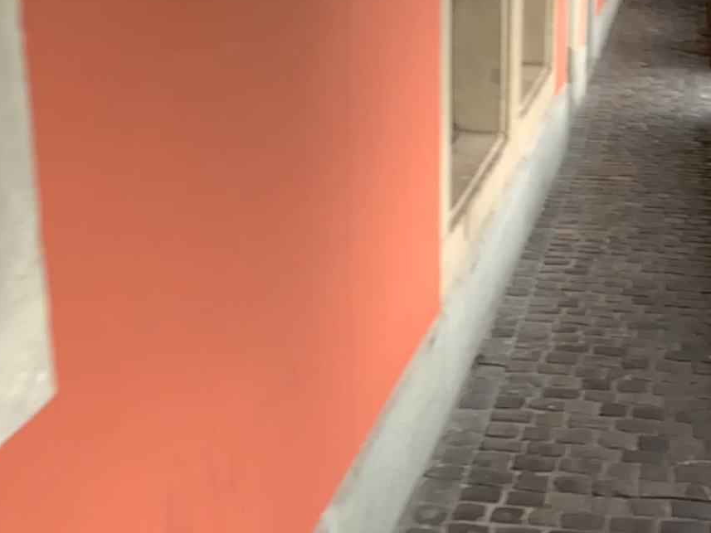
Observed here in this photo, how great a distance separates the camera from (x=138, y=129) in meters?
1.50

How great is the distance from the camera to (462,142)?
427 centimetres

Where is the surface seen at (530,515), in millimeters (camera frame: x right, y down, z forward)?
(404, 575, 3029)

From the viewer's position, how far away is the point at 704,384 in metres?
3.79

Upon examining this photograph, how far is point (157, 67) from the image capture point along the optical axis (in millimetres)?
1534

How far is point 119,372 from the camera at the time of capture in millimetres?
1492

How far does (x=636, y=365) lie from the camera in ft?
12.9

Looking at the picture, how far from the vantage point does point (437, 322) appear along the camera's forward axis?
136 inches

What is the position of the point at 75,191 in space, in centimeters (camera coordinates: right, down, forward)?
(-28, -8, 137)

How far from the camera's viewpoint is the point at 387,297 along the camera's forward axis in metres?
2.85

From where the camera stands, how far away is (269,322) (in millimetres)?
2011
